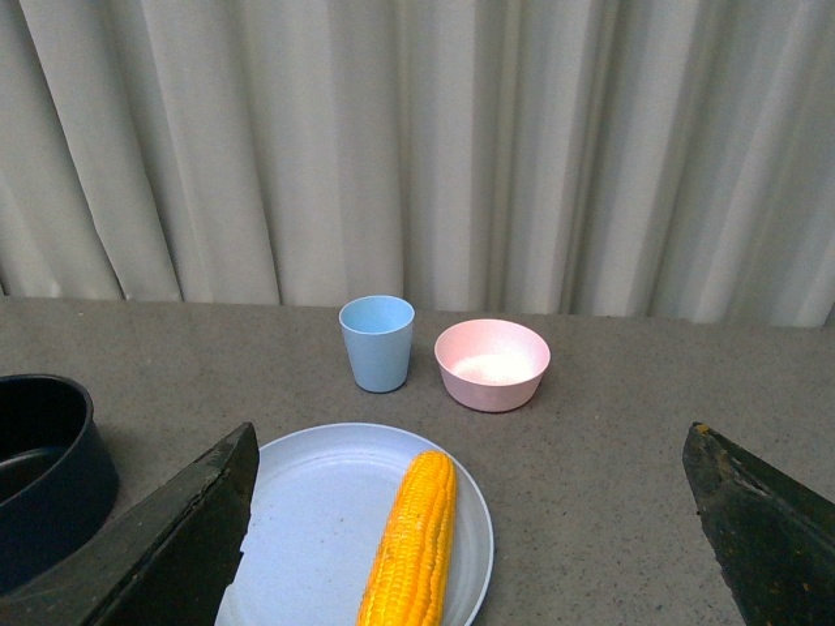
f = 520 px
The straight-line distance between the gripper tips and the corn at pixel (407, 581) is 10.0 inches.
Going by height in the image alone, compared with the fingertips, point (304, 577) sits lower.
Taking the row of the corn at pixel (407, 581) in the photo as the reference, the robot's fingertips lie above it.
